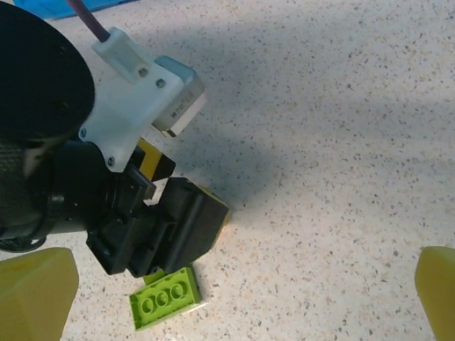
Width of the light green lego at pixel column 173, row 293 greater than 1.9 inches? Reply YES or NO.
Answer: NO.
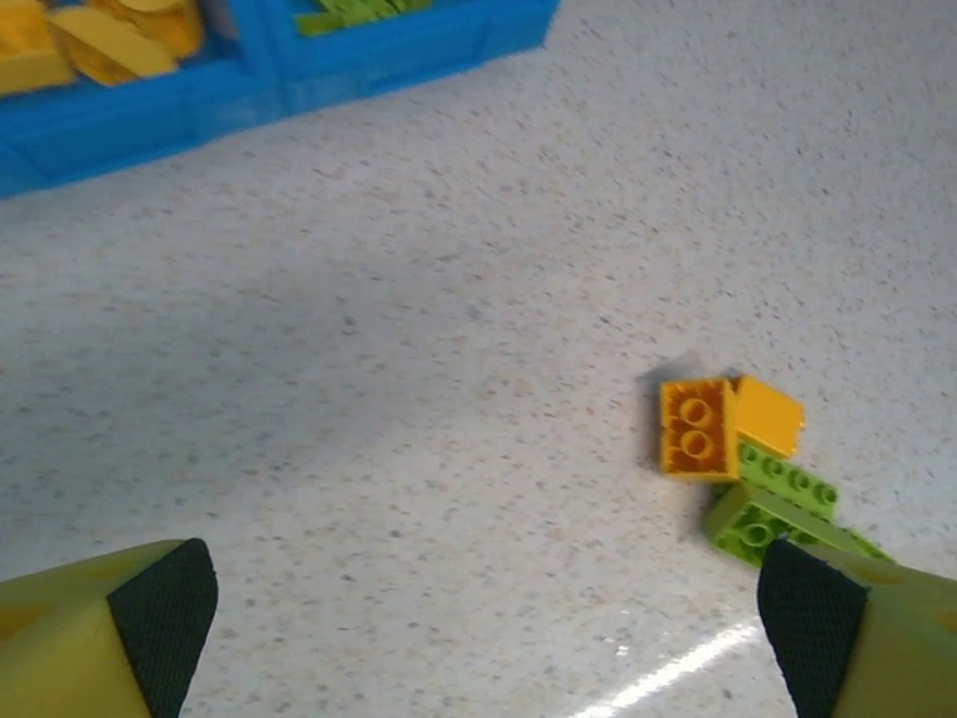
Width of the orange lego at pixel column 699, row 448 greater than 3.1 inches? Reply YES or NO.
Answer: NO.
